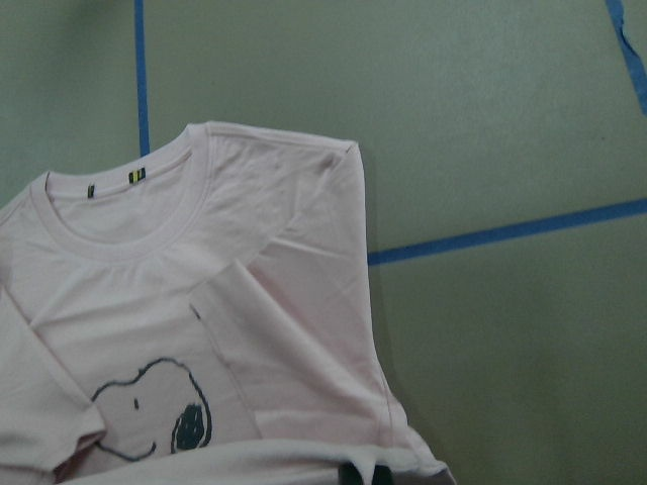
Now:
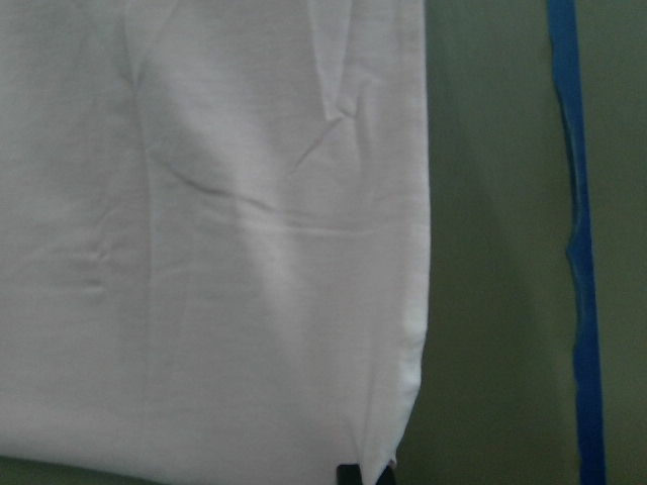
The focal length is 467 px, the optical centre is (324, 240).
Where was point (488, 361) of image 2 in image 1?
out of view
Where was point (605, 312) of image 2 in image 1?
out of view
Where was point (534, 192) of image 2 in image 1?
out of view
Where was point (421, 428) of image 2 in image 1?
out of view
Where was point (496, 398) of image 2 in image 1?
out of view
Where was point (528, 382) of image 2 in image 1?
out of view
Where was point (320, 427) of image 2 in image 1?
out of view
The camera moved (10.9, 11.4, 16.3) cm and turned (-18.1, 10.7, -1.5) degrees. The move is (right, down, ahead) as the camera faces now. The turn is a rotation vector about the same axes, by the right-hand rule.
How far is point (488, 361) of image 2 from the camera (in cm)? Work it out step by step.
Same point in image 1: out of view, so can't triangulate
Estimated depth ≈ 18.3 cm
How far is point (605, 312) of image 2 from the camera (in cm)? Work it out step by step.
Same point in image 1: out of view, so can't triangulate
Estimated depth ≈ 17.8 cm
